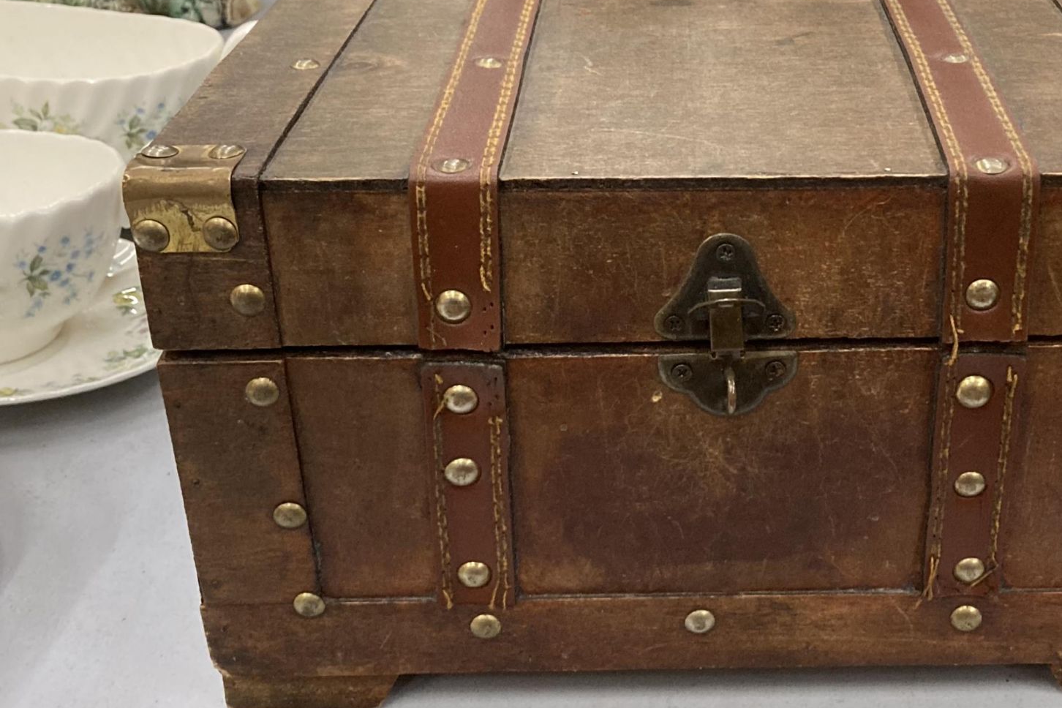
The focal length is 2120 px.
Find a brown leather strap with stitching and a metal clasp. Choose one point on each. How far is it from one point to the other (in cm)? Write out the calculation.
Brown leather strap with stitching: at (972, 256), depth ≈ 55.2 cm
Metal clasp: at (726, 330), depth ≈ 55.2 cm
Gap in the image plane ≈ 6.7 cm
Depth gap = 55.2 - 55.2 = 0.0 cm
Distance = sqrt(gap in the image plane^2 + depth gap^2) = sqrt(6.7^2 + 0.0^2) = 6.7 cm
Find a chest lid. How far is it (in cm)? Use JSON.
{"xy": [709, 144], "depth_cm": 56.0}
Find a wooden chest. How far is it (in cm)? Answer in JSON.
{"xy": [717, 333], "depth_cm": 55.2}
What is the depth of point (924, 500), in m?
0.59
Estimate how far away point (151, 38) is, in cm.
85.0
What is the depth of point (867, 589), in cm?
60.2
